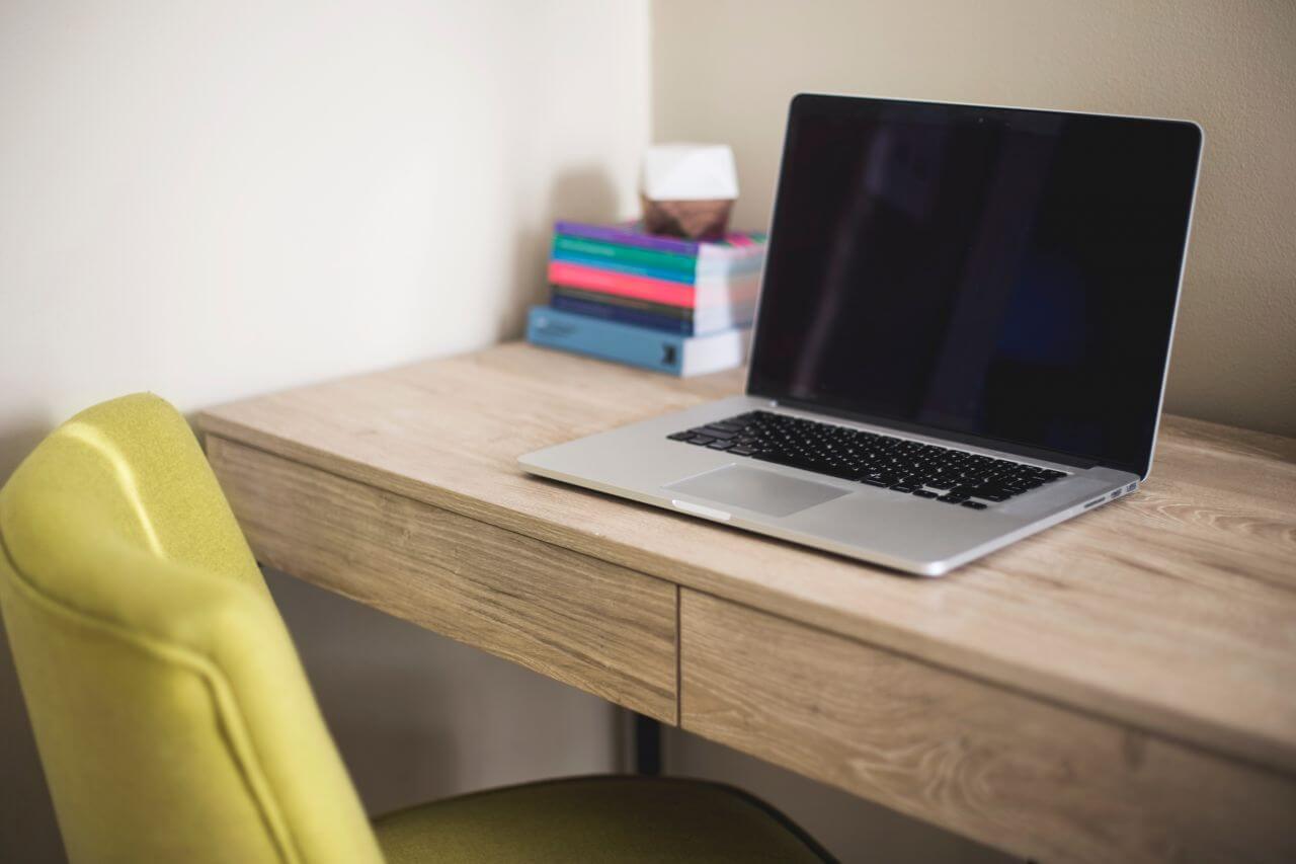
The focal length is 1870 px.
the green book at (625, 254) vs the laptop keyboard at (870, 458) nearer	the laptop keyboard
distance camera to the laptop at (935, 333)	1.4 m
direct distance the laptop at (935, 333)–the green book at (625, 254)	0.3 m
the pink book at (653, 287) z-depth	1.6 m
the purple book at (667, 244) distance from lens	1.6 m
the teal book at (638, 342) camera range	1.6 m
